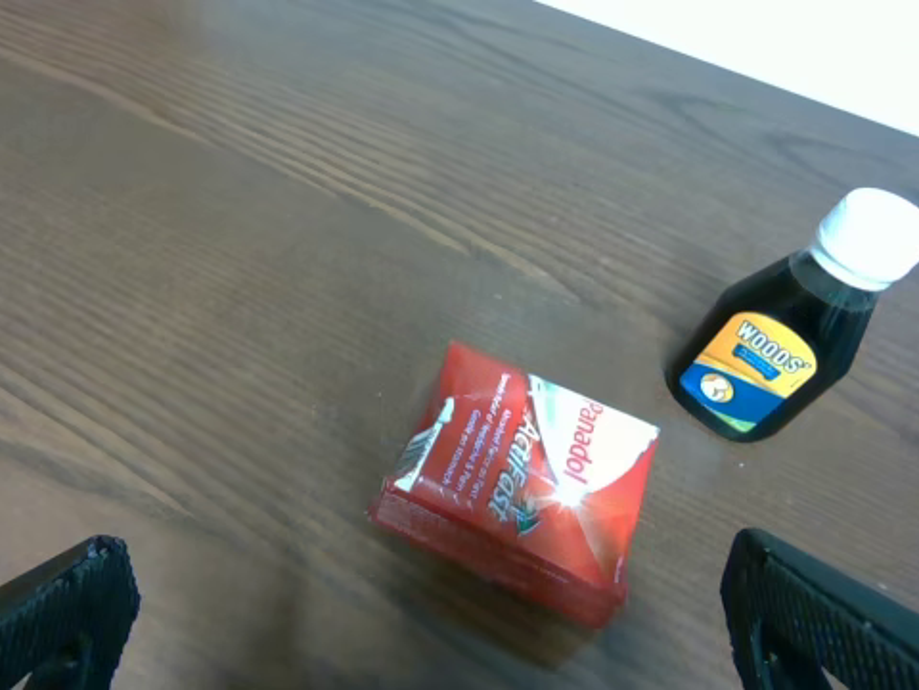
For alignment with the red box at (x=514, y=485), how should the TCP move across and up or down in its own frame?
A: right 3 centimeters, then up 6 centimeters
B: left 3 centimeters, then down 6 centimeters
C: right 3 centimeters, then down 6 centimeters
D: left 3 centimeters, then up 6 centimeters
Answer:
C
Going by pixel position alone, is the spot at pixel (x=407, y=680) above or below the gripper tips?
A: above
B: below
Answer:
B
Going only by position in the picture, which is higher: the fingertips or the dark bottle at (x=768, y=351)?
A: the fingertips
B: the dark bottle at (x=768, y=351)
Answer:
B
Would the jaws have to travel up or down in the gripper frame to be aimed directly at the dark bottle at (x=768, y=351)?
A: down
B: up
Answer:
A
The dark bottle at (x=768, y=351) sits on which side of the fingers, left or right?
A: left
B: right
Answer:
B
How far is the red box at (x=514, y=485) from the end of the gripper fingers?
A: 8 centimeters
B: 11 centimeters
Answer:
B
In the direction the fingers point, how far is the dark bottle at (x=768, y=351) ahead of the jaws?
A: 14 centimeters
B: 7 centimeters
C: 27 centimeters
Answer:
A
